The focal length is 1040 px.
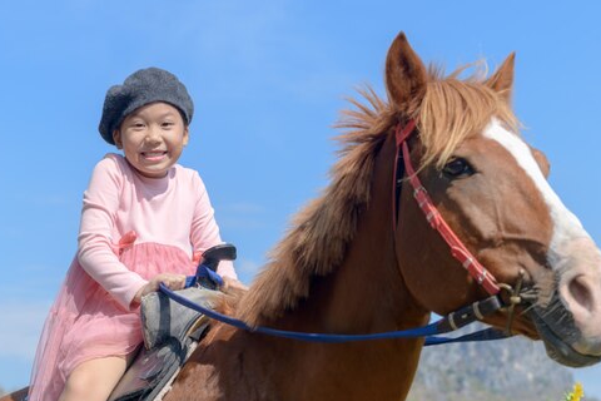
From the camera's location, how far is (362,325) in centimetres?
424

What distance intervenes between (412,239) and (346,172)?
0.51 meters

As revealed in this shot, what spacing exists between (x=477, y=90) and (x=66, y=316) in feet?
7.15

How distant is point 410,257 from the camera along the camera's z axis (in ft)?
13.2

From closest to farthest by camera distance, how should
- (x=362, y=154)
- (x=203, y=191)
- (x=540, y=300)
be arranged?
(x=540, y=300) < (x=362, y=154) < (x=203, y=191)

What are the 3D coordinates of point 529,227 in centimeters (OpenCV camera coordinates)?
(82, 10, 377)

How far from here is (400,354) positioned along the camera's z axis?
416cm

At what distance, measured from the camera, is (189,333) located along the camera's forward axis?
4692 mm

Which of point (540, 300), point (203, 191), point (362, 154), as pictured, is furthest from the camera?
point (203, 191)

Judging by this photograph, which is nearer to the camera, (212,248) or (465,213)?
(465,213)

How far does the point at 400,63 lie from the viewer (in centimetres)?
434

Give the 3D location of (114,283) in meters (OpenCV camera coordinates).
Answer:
(-0.83, 0.37, 4.67)

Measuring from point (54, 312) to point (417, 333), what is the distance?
195cm

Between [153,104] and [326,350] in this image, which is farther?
[153,104]

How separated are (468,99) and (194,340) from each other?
5.37ft

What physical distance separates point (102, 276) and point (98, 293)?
0.93 ft

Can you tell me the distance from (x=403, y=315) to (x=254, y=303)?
2.30ft

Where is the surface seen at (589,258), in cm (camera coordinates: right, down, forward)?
(100, 20, 361)

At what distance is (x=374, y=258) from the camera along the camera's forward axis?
167 inches

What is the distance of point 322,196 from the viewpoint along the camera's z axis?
179 inches

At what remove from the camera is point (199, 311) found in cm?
462

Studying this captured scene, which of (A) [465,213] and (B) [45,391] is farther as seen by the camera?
(B) [45,391]

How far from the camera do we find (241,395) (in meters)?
4.31
